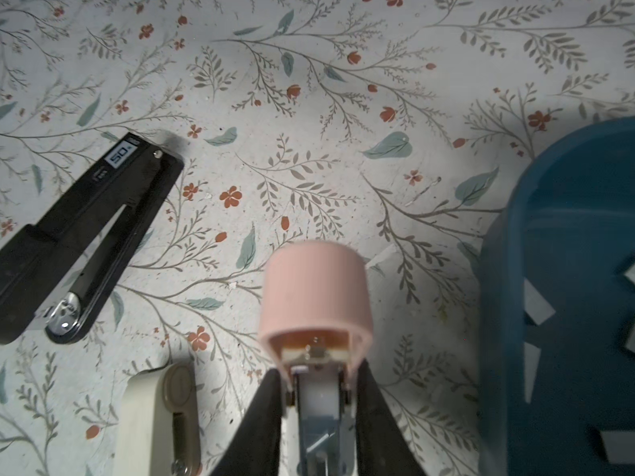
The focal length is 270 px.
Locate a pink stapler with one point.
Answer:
(315,296)

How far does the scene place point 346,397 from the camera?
0.08 metres

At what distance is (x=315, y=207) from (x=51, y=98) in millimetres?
294

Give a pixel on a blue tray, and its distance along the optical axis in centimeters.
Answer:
(574, 205), 15.1 centimeters

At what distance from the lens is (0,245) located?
9.39 inches

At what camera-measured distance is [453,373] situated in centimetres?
15.4

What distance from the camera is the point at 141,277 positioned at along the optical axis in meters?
0.21

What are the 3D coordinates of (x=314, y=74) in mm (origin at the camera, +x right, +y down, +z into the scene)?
(-3, -123, 214)

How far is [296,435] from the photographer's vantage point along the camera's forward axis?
0.283 feet

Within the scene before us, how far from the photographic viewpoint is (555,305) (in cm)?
14.7

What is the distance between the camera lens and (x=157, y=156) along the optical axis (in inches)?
7.81

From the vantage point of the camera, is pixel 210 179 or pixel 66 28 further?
pixel 66 28

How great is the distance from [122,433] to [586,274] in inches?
10.50

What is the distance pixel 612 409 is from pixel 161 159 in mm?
308

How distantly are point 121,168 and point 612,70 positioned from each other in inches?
12.98

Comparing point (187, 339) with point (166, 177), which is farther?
point (166, 177)

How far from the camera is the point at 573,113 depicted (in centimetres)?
17.1

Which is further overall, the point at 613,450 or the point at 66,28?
the point at 66,28

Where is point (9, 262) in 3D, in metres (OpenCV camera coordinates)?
(-0.179, 0.013, 0.158)
